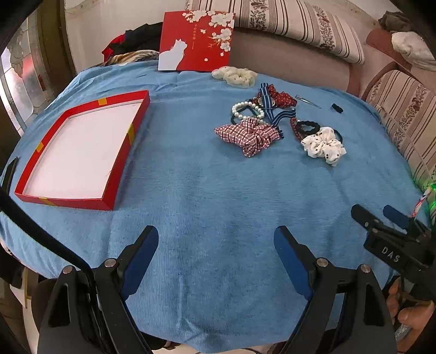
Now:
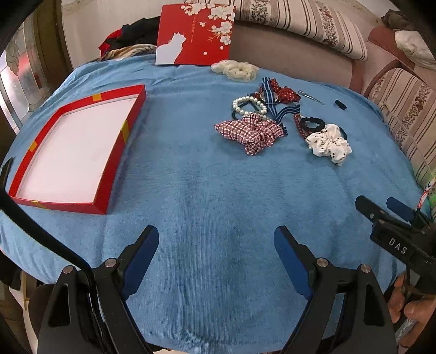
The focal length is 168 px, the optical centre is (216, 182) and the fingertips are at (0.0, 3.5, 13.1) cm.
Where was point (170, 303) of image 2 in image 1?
[172, 292]
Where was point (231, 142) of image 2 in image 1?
[230, 145]
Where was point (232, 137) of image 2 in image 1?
[230, 140]
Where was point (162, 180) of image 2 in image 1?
[164, 180]
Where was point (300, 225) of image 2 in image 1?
[295, 221]
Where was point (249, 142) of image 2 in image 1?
[246, 145]
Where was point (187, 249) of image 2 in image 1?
[188, 241]
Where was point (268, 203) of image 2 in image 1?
[264, 200]
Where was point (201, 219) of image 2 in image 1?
[201, 215]
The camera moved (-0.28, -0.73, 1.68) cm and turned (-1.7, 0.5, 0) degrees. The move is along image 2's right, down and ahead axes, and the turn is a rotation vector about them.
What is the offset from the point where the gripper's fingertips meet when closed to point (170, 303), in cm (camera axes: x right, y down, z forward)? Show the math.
Same point in image 1: (172, 292)
Lens distortion: too large to triangulate
Depth by eye ≈ 12.4 cm
Right of the camera ≈ -4.3 cm
Down from the camera ≈ 11.5 cm
Offset = (right, down, depth) - fingertips = (-4.3, 11.5, 12.4) - (0.0, 3.5, 13.1) = (-4.3, 8.0, -0.7) cm
If I closed now, would that point be between the fingertips? no
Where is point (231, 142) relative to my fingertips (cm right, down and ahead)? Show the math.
Same point in image 1: (230, 145)
Lens distortion: small
With the camera's turn undone = (230, 145) rotated by (1.7, -0.5, 0) degrees = (229, 140)
Disparity in x = 229 - 231 = -2 px, too small to triangulate
Depth by eye ≈ 24.5 cm
Right of the camera = (x - centre x) · depth / focal length = (231 - 216) · 24.5 / 168 = 2.2 cm
Down from the camera = (y - centre y) · depth / focal length = (142 - 182) · 24.5 / 168 = -5.8 cm
Offset = (right, down, depth) - fingertips = (2.2, -5.8, 24.5) - (0.0, 3.5, 13.1) = (2.2, -9.3, 11.4) cm
If I closed now, would that point be between the fingertips? no
